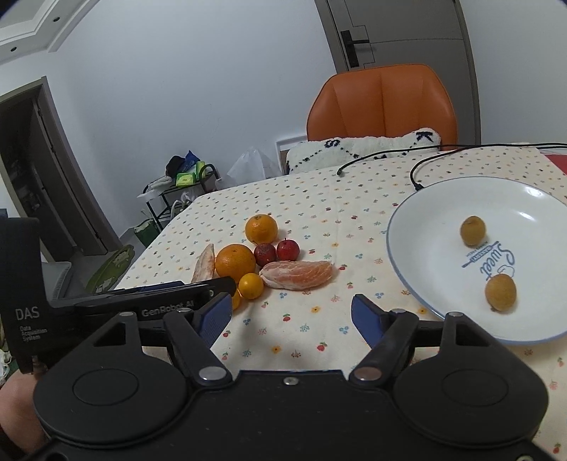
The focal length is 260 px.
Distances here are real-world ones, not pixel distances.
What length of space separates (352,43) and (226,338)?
1584 mm

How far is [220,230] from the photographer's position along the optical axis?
1.254ft

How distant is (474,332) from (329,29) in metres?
1.632

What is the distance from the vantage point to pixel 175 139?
1.771 meters

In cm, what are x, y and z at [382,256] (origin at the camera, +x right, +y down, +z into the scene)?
(8.6, 2.1, 24.1)

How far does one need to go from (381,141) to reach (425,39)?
107.8cm

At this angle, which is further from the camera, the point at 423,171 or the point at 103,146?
the point at 103,146

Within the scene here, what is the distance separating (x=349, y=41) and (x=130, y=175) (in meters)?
2.055

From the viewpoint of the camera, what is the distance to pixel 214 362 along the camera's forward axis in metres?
0.061

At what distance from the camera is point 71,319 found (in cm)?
10.7

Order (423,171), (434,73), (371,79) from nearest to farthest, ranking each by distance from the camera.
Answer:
(423,171) < (434,73) < (371,79)

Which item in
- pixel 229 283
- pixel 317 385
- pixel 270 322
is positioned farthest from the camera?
pixel 270 322

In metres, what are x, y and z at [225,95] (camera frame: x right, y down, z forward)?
(-0.433, -0.909, 1.529)

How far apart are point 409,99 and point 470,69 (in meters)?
1.039

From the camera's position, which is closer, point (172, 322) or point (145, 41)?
point (172, 322)

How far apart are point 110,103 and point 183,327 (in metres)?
2.432

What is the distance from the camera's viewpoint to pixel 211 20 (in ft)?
3.995

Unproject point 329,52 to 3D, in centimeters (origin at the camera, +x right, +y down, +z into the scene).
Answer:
(21.9, -105.9, 126.6)

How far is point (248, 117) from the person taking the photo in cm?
159.6

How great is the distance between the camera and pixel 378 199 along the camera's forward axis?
330mm

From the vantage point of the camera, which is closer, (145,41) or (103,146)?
(145,41)

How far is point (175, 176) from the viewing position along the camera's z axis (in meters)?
1.754

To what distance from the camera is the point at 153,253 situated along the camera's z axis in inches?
15.31
